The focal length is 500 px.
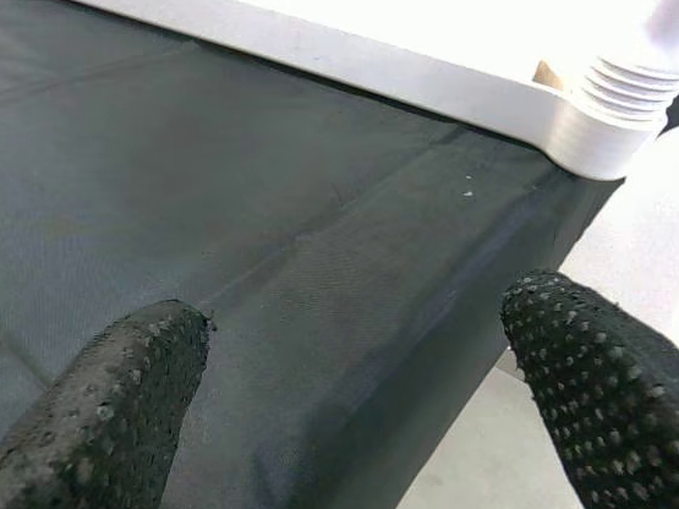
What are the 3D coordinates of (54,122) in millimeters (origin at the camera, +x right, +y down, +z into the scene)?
(-165, -76, 286)

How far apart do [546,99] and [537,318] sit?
0.891 ft

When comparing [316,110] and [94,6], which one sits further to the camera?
[94,6]

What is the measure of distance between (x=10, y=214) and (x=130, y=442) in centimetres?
20.6

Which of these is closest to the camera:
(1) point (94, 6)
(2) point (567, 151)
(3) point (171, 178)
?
(3) point (171, 178)

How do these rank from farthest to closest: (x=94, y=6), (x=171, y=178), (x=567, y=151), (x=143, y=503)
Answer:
(x=94, y=6) > (x=567, y=151) > (x=171, y=178) > (x=143, y=503)

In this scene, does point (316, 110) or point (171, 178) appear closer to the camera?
point (171, 178)

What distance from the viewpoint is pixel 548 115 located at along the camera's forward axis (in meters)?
0.324

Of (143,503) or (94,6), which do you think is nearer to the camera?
(143,503)

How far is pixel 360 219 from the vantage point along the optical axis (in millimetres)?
257

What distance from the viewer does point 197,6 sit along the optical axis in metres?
0.375

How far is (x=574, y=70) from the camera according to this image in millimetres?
319

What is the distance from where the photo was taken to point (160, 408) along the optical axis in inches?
2.97

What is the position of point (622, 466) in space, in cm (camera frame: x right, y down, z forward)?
(3.8, 2.9, 6.8)

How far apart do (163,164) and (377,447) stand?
185 mm

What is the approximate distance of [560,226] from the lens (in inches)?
11.63

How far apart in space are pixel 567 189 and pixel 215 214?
0.211m

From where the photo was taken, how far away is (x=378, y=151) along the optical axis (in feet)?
1.014

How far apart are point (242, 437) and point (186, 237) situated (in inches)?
4.06

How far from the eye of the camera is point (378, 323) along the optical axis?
0.208 metres

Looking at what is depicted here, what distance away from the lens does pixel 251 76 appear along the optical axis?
14.16 inches

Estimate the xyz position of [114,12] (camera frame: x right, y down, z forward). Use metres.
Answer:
(-0.185, -0.199, 0.411)

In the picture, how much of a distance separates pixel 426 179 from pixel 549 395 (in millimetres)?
220
